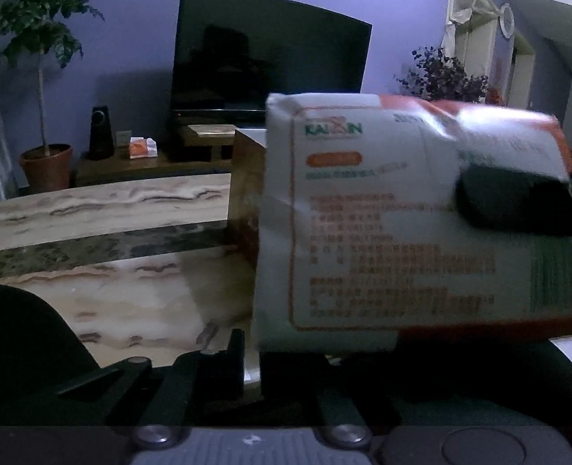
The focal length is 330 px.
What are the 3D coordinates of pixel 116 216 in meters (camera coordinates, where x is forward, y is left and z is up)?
(0.681, 0.383, 0.042)

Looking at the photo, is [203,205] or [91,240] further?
[203,205]

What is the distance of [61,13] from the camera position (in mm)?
1007

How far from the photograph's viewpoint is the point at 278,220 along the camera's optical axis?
96 millimetres

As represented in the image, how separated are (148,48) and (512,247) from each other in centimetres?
180.1

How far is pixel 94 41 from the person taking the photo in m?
1.239

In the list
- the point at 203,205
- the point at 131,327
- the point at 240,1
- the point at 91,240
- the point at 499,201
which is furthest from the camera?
the point at 240,1

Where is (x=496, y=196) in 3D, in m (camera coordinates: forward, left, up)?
(0.083, -0.063, 0.012)

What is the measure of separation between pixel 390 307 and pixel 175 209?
72.7 centimetres

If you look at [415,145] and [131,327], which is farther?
[131,327]

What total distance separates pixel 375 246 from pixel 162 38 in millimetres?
1788

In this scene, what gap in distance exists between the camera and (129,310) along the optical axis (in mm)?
443

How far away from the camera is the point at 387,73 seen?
210.6 centimetres

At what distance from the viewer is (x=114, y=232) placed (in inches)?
24.51

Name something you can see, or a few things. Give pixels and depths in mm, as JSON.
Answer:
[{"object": "marble table", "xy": [92, 220], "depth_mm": 651}, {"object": "tissue pack", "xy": [406, 220], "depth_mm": 88}]

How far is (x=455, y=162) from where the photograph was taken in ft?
0.287

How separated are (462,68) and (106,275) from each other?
2458mm

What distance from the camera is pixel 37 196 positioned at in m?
0.719
